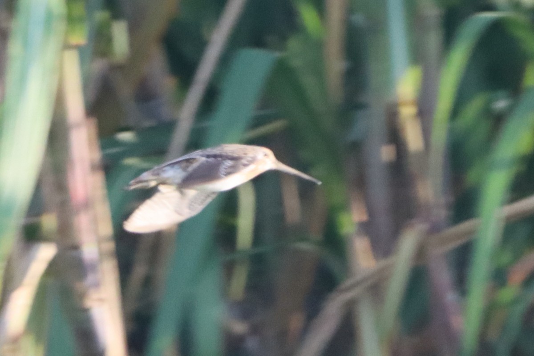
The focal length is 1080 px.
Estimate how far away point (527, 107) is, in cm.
143.5
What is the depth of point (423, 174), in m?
1.490
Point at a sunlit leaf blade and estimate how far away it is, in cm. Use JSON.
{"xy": [451, 90], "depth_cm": 142.9}
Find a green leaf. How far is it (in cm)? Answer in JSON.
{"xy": [399, 279], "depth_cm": 143.6}
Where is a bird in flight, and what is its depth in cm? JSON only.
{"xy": [198, 182], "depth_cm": 134.2}
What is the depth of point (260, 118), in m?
1.633
